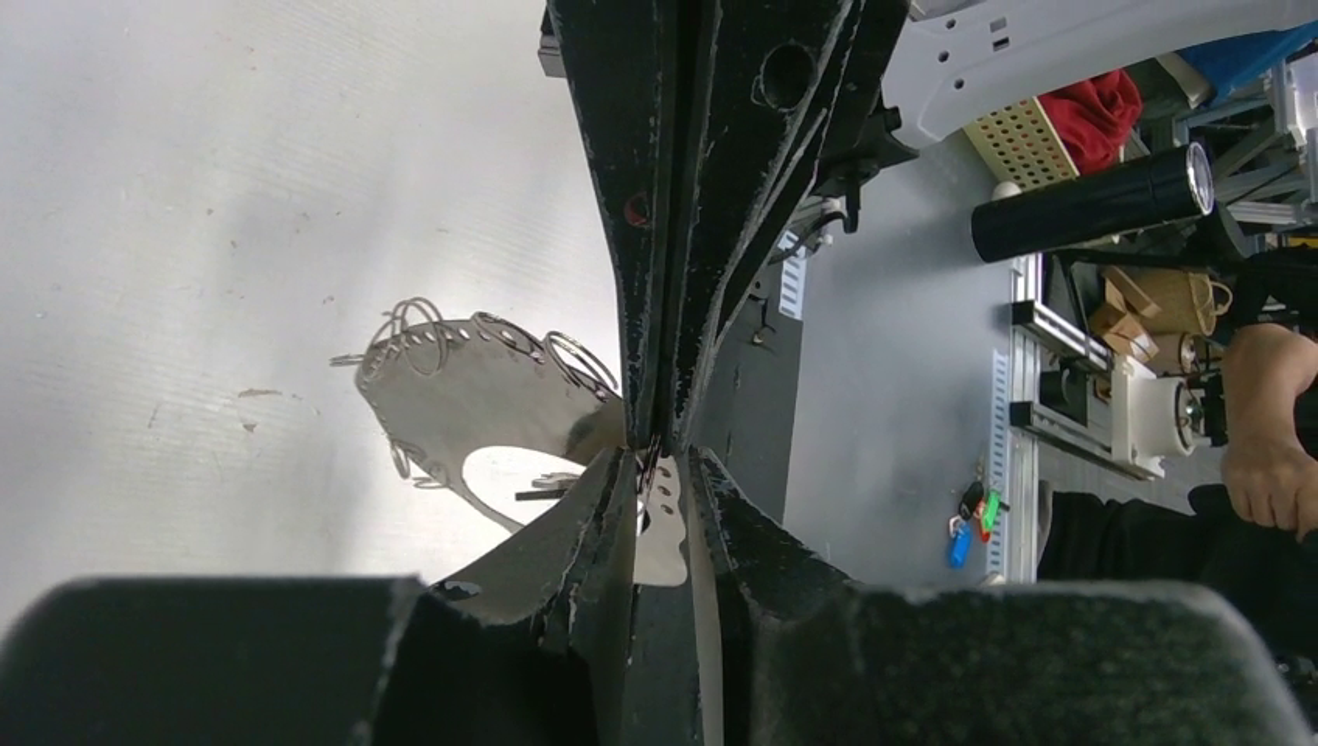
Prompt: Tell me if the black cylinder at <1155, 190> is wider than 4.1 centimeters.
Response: yep

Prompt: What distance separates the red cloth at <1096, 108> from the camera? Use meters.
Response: about 0.794 meters

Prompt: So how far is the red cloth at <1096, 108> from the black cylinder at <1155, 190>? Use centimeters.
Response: about 21.1 centimeters

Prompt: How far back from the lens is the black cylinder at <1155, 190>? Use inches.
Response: about 25.3 inches

